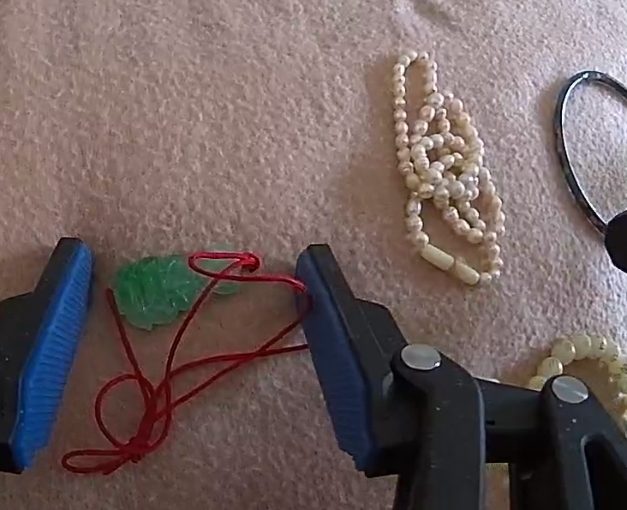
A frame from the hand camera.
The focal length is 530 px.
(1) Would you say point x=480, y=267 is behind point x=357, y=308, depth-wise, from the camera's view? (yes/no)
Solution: Yes.
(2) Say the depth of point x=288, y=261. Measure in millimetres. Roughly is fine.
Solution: Point x=288, y=261 sits about 129mm away.
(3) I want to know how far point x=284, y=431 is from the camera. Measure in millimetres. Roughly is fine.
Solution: Close to 119mm.
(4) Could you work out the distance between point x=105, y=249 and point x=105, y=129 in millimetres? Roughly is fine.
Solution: Around 32mm.
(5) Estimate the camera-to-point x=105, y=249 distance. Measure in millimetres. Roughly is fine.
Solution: The camera is 116mm from point x=105, y=249.
